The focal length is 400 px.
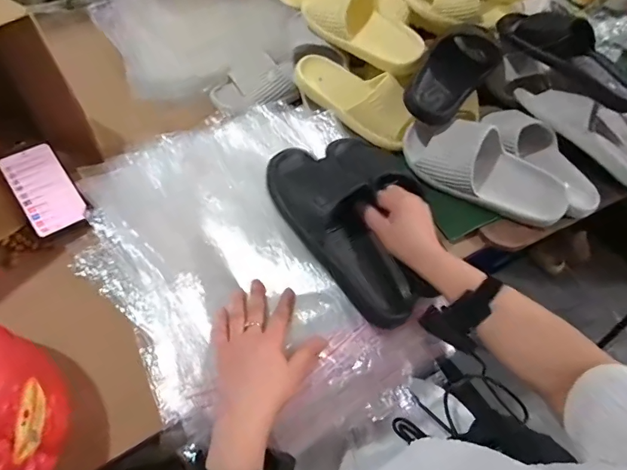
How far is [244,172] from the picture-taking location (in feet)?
2.048

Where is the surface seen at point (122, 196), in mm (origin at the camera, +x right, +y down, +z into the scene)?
(-256, -51, 558)

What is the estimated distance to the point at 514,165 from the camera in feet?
1.957

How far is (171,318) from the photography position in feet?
1.591

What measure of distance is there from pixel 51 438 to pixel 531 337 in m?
0.541

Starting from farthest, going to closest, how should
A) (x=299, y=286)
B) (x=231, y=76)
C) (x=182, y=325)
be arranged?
(x=231, y=76)
(x=299, y=286)
(x=182, y=325)

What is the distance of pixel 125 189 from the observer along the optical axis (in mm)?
567

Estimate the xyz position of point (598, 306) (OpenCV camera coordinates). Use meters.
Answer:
(1.095, 0.277, 1.438)

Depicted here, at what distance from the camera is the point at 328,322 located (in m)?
0.500

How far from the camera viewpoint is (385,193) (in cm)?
51.4

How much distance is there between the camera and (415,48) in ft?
2.177

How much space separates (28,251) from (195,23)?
67.1 cm

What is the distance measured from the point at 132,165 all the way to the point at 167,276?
0.197 metres

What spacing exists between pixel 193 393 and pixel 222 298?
0.116 m

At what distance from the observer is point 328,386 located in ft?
1.545

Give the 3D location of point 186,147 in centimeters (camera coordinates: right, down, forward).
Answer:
(-19.4, -13.5, 63.4)

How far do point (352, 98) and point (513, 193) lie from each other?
32.8cm

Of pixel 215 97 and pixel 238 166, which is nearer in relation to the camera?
pixel 238 166

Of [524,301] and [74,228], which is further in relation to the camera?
[74,228]

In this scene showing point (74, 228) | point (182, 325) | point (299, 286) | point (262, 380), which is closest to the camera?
point (262, 380)

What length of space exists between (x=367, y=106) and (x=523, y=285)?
4.194 feet

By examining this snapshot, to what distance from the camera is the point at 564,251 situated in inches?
55.54
